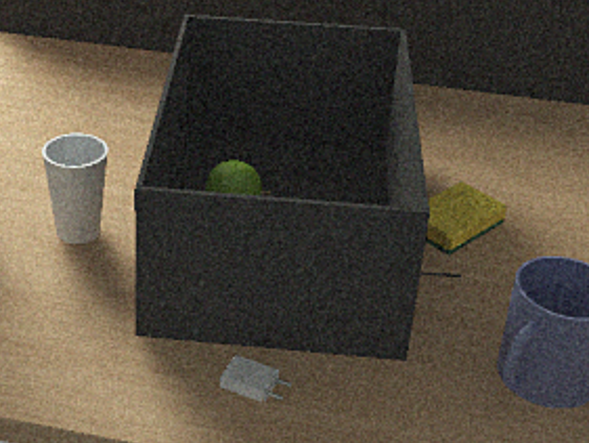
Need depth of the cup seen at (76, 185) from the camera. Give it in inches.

Approximately 44.3 inches.

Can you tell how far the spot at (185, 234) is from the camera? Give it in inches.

Approximately 39.1 inches.

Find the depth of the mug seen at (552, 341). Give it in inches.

Approximately 39.0 inches.

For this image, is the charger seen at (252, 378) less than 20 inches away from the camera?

No.

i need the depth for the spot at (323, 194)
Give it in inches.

Approximately 50.7 inches.

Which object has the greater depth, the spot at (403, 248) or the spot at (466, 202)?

The spot at (466, 202).

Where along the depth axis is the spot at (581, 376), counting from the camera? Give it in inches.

Approximately 39.9 inches.

